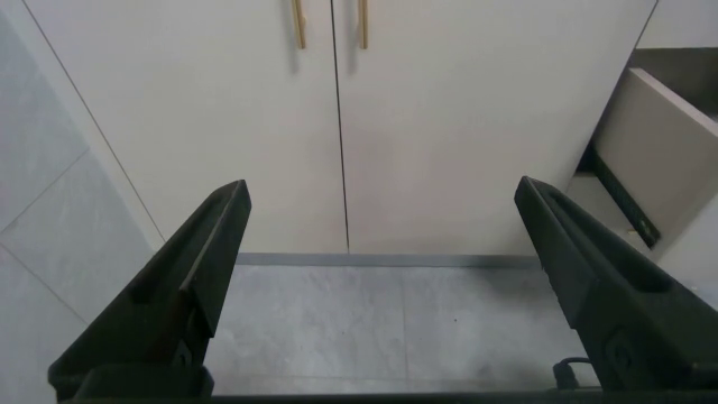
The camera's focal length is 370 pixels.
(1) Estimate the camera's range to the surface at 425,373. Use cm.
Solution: 73.8 cm
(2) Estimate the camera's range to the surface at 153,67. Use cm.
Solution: 52.8 cm
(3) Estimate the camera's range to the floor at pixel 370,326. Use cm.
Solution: 81.0 cm
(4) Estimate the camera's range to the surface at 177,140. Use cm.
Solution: 61.4 cm
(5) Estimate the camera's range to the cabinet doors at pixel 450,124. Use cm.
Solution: 58.7 cm
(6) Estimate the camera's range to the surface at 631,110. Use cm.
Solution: 52.8 cm
